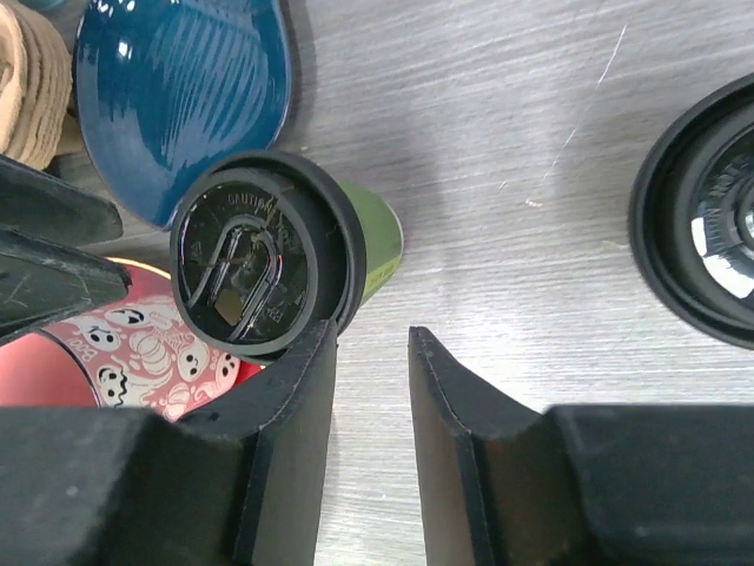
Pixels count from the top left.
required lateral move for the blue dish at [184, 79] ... left
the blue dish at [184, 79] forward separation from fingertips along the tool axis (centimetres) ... 20.8
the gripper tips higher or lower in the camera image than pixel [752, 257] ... lower
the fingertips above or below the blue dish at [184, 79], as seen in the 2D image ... below
